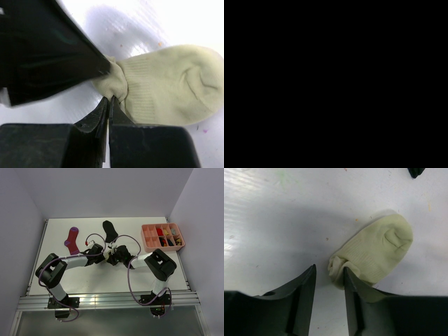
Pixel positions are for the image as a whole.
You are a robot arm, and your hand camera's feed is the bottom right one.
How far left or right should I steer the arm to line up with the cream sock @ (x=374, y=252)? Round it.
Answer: 6 cm to the right or so.
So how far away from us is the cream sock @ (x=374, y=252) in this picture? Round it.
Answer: Depth: 18 cm.
